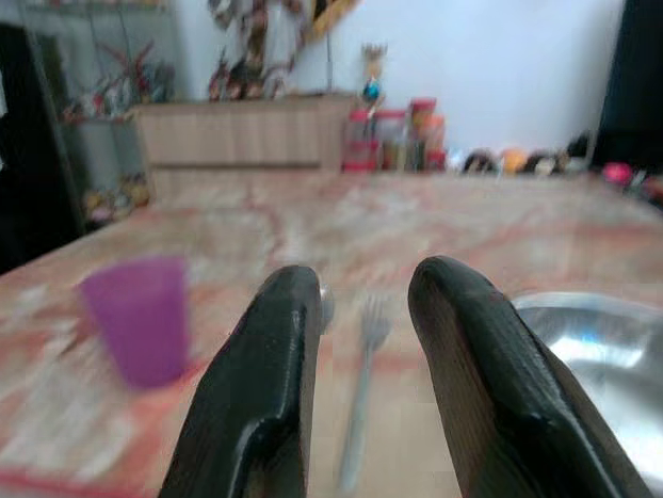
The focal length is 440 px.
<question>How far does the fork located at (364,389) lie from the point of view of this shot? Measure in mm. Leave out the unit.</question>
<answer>309</answer>
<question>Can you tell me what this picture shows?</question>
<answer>A gripper's two dark fingers reach over a marbled table with a purple cup, a fork and a shiny metal dish, while a wooden cabinet, red-lidded jars and various ornaments appear blurred in the background.</answer>
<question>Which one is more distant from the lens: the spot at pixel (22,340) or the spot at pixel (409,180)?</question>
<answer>spot at pixel (409,180)</answer>
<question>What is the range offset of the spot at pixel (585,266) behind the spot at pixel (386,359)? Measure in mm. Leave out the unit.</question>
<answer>160</answer>
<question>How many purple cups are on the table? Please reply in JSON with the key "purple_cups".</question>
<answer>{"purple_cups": 1}</answer>
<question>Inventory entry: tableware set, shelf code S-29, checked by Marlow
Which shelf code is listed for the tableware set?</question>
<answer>S-29</answer>
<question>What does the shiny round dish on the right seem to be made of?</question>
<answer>Shiny metal, perhaps stainless steel</answer>
